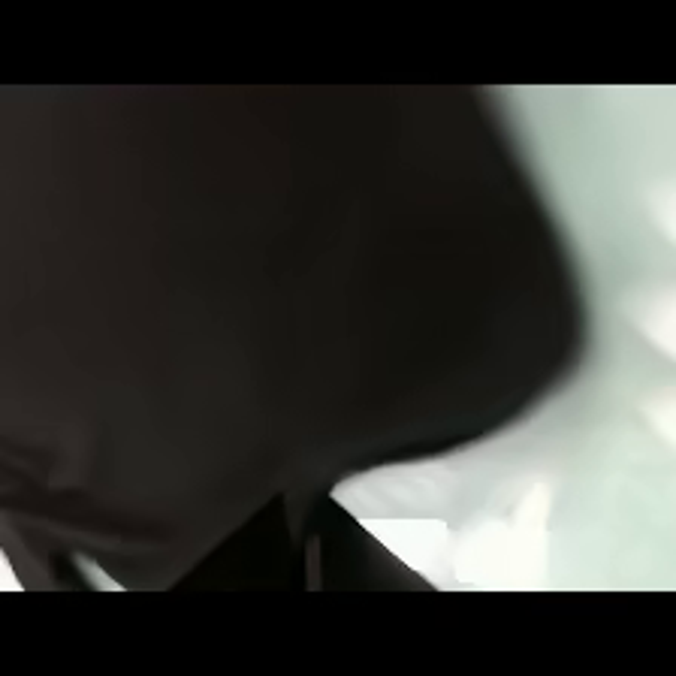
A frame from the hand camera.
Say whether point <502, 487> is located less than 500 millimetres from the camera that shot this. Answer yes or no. Yes.
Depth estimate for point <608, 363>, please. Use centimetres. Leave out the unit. 17
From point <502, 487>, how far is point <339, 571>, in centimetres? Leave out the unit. 8
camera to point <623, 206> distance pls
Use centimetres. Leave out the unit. 15
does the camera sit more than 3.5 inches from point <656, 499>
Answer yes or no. Yes.
